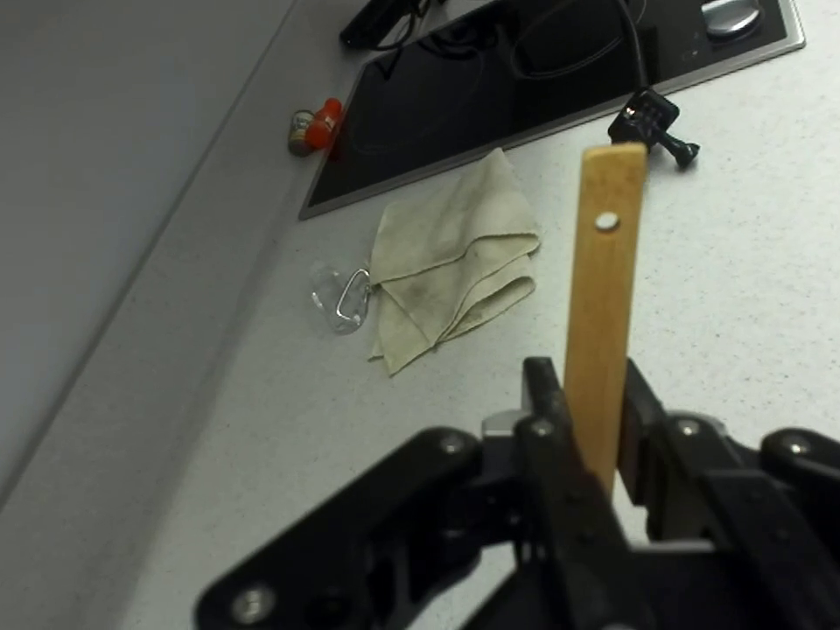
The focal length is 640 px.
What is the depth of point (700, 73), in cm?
50.1
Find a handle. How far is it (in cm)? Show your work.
Pixel: (606, 297)
Edges: (568, 315), (629, 321)
Span in pixels = √((629 - 568)² + (321 - 315)²) = 61 px
Actual span ≈ 1.3 cm
Depth = focal length × actual span / span in pixels = 640 × 1.3 / 61 = 13.6 cm
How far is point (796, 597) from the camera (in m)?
0.075
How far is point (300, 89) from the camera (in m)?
0.826
